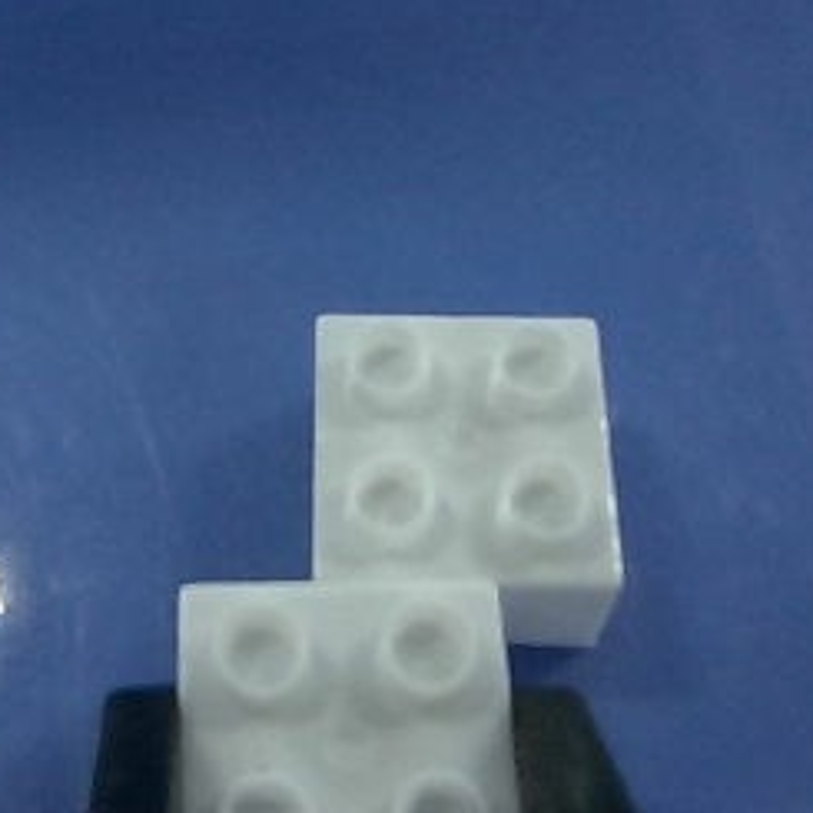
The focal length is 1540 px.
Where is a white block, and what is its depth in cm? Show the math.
Position in the image: (462, 462)
Endpoints: (317, 478), (613, 483)
Size in pixels = sqrt((613 - 317)^2 + (483 - 478)^2) = 296 px
True size ≈ 3.2 cm
Distance from the camera = focal length * true size / size in pixels = 1540 * 3.2 / 296 = 16.6 cm
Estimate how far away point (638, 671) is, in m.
0.17
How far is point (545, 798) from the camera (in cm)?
13.6
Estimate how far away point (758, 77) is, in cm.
21.9
